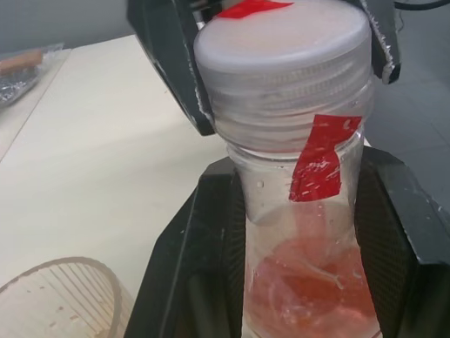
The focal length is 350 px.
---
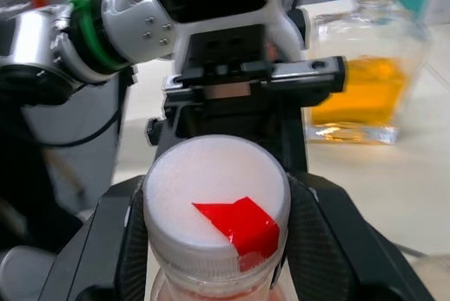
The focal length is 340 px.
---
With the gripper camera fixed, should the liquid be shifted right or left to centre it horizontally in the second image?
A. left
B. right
A
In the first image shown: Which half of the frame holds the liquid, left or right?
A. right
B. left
A
